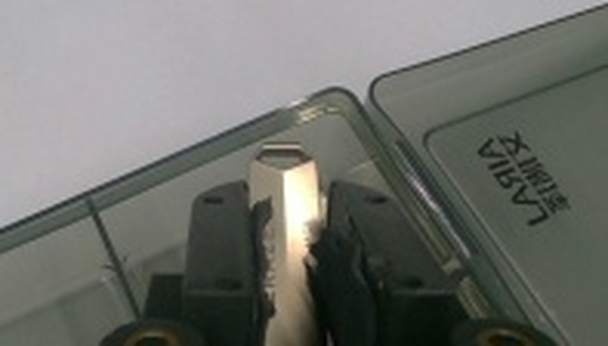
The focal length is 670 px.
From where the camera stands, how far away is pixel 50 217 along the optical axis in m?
0.139

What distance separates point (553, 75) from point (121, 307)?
13.6cm

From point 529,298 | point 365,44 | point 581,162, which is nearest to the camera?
point 529,298

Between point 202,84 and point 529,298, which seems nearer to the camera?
point 529,298

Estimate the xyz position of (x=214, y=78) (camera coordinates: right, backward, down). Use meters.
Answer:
(-0.028, -0.208, -0.029)

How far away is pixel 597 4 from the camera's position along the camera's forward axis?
236 mm

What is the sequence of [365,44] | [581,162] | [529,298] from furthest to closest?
[365,44]
[581,162]
[529,298]

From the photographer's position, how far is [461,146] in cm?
18.5

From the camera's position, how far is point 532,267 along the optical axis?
173 mm

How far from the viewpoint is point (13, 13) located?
0.703ft

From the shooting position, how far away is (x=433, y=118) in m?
0.185

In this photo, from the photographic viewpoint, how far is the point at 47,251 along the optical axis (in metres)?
0.146

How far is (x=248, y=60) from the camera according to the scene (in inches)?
8.39

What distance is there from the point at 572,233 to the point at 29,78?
16.3cm

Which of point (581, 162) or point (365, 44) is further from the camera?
point (365, 44)

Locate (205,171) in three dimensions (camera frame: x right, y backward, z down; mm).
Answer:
(-22, -149, 0)

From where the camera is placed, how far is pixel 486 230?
17.4 cm

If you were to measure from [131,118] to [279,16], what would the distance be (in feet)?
0.199

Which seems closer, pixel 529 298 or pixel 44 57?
pixel 529 298

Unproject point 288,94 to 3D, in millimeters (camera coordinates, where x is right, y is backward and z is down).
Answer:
(-5, -208, -24)

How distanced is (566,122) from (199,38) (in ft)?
0.368

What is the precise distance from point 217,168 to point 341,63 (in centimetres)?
8.0

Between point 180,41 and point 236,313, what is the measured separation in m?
0.164
